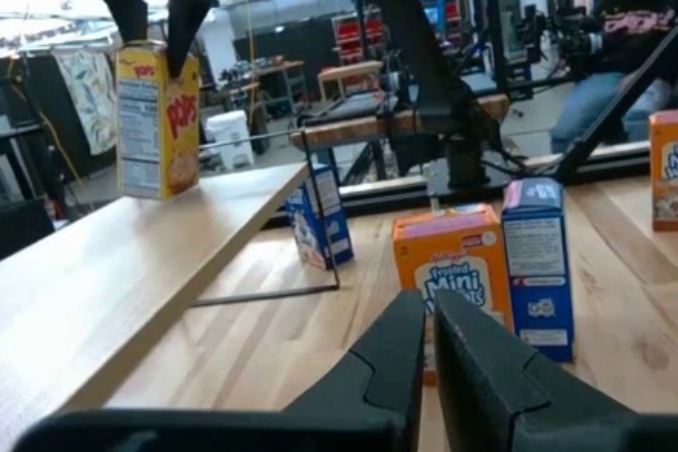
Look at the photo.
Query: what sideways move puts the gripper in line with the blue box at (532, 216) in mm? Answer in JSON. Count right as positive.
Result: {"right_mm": 87}
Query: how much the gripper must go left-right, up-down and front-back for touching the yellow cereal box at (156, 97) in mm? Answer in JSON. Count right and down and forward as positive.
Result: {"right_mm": -202, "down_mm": -15, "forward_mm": 324}
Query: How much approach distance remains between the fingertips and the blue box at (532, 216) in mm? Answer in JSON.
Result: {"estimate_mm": 222}
